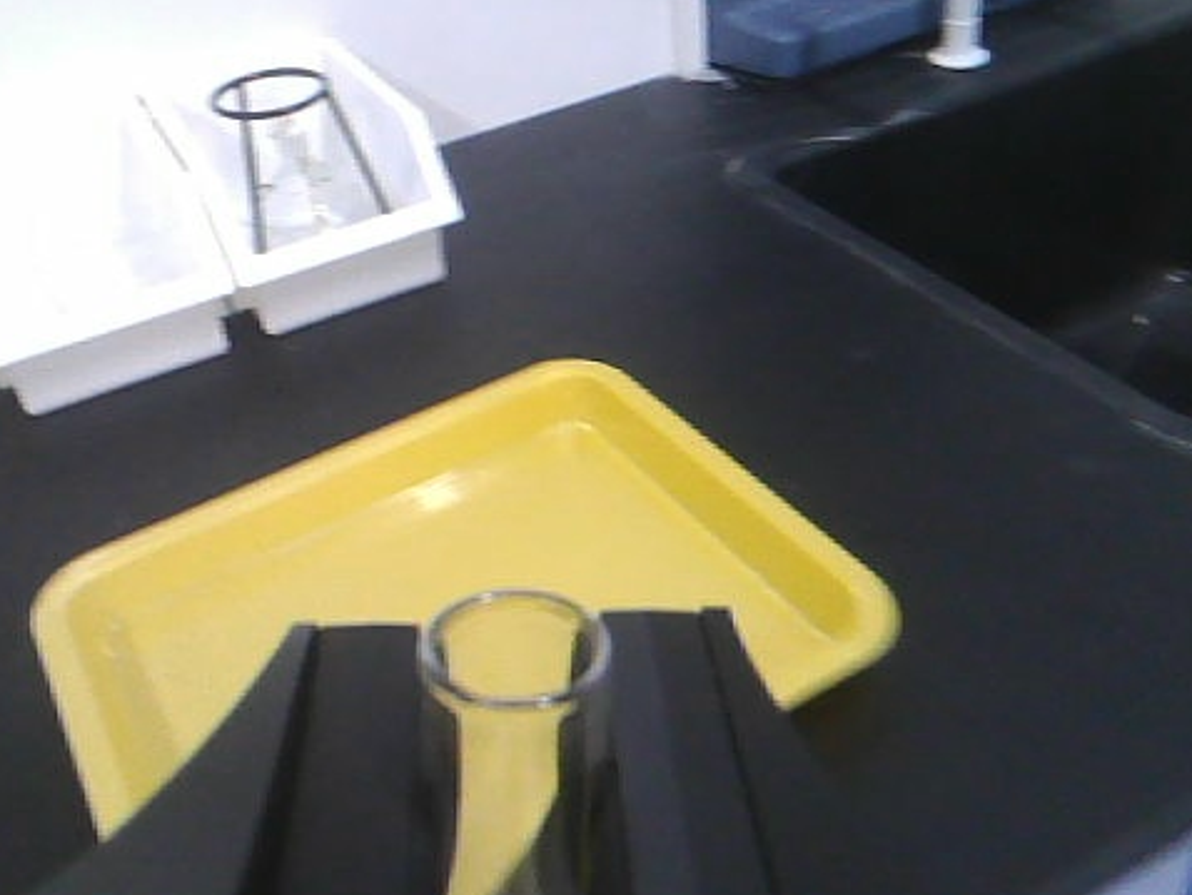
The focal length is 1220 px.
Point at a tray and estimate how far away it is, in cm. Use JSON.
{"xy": [557, 479], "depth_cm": 66.4}
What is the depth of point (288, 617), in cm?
60.5
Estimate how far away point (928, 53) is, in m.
1.057
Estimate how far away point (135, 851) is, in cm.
8.2
